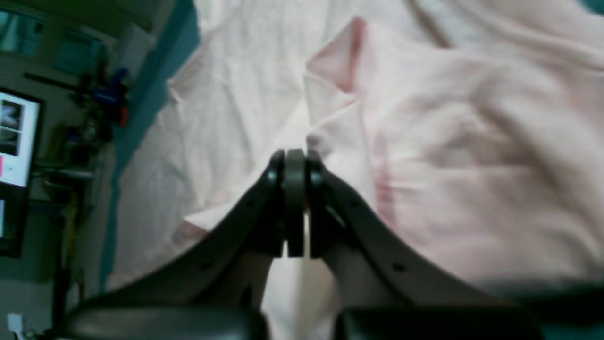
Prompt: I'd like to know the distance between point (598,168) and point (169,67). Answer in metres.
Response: It comes to 0.545 m.

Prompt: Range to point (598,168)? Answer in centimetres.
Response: That's 9.0 cm.

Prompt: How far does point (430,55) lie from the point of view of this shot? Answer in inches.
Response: Depth: 5.3 in.

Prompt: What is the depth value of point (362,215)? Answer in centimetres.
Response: Maybe 7.5 cm.

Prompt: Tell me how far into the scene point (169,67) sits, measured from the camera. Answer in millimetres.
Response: Point (169,67) sits about 467 mm away.

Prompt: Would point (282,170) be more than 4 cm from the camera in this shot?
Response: Yes.

